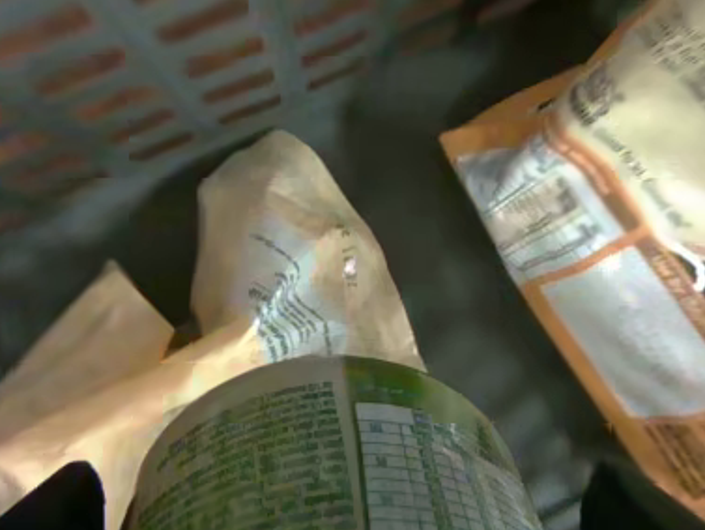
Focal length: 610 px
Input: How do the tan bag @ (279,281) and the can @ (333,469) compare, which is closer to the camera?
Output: the can
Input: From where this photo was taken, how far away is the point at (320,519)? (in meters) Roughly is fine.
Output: 0.07m
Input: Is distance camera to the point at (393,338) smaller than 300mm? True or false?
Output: true
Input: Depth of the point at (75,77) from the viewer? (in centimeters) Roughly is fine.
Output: 17cm
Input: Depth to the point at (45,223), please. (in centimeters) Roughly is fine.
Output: 25cm
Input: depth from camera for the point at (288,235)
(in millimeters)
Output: 203mm
